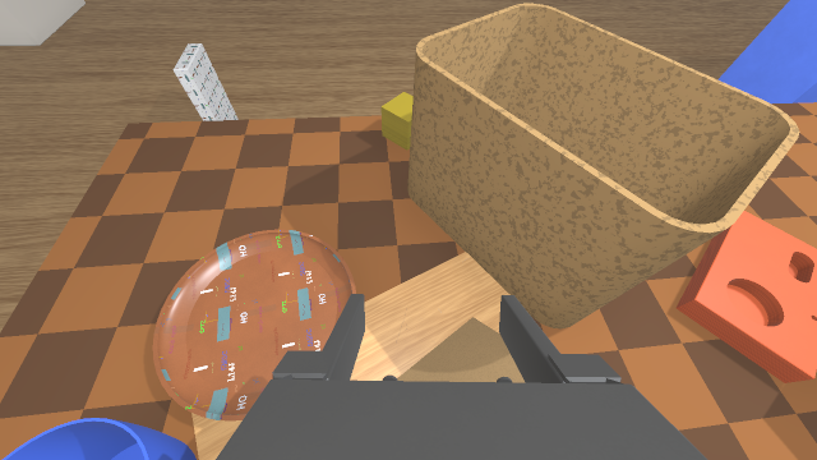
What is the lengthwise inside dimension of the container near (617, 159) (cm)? 20.2 cm
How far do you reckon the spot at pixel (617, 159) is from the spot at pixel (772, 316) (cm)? 17.9 cm
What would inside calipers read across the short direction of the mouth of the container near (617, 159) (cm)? 14.1 cm
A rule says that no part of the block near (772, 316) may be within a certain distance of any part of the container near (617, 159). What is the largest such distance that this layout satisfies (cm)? 4.7 cm
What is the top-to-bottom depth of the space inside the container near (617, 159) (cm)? 14.1 cm
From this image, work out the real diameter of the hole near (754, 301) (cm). 4.2 cm
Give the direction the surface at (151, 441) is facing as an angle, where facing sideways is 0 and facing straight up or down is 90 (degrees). 5°
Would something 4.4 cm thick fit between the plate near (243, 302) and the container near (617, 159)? yes
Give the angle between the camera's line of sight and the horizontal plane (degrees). 56°
